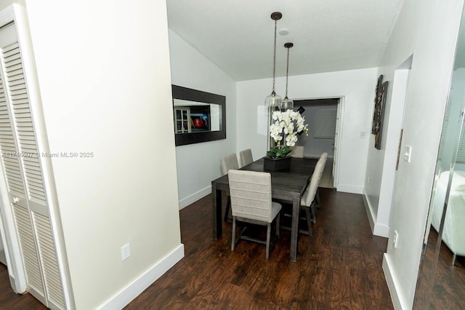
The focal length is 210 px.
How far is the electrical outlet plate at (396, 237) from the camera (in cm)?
175.0
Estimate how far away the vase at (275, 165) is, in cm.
287.9
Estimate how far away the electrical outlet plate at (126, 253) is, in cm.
161.6
